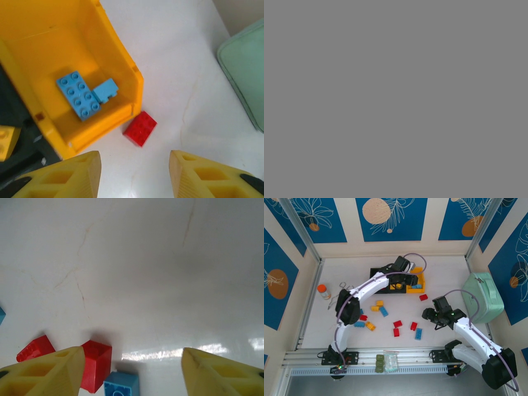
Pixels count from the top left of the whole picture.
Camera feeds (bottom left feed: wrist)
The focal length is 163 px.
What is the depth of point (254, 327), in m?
0.129
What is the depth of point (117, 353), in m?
0.183
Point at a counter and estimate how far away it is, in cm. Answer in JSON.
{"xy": [173, 271], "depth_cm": 14.7}
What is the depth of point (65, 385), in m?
0.070
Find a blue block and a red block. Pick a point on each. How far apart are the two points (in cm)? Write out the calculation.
Blue block: pixel (121, 383), depth: about 16.1 cm
Red block: pixel (97, 363), depth: about 15.8 cm
Difference in the image plane: about 3.2 cm
Depth difference = 16.1 - 15.8 = 0.3 cm
Straight-line distance = sqrt(difference in the image plane^2 + depth difference^2) = sqrt(3.2^2 + 0.3^2) = 3.2 cm
